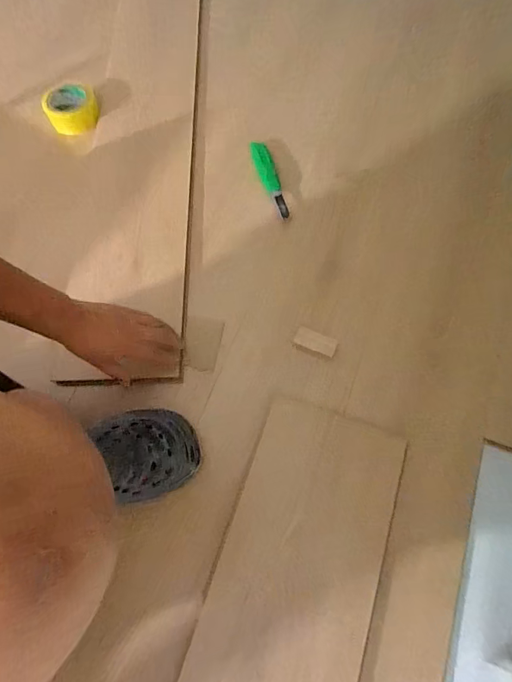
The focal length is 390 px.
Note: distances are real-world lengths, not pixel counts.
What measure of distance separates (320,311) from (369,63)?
2.121 feet

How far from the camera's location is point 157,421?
0.541 metres

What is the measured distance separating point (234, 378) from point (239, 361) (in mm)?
30

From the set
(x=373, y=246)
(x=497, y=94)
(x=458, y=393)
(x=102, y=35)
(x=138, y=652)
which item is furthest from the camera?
(x=102, y=35)

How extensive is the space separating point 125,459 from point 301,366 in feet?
0.950

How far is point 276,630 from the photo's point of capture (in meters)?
0.474

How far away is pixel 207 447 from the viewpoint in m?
0.576

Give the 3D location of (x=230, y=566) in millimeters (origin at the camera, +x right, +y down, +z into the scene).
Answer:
(-35, 305, 520)

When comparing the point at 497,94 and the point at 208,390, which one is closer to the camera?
the point at 208,390

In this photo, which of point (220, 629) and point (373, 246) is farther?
point (373, 246)

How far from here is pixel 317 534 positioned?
0.521 metres

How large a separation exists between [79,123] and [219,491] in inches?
31.52

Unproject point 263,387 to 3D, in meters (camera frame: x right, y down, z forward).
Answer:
(0.011, 0.073, 0.604)

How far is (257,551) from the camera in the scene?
1.720 ft

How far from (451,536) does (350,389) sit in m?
0.231

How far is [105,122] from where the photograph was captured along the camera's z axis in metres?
0.828

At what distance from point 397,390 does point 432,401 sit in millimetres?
51

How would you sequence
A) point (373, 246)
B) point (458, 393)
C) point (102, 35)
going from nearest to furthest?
point (458, 393) < point (373, 246) < point (102, 35)

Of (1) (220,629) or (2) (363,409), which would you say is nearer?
(1) (220,629)

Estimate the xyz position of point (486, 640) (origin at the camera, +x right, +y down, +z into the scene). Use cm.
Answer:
(29.2, 37.9, 48.8)

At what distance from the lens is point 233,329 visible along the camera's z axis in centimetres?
63.9

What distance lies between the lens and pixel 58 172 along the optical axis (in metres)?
0.802

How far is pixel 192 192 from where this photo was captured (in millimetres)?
772
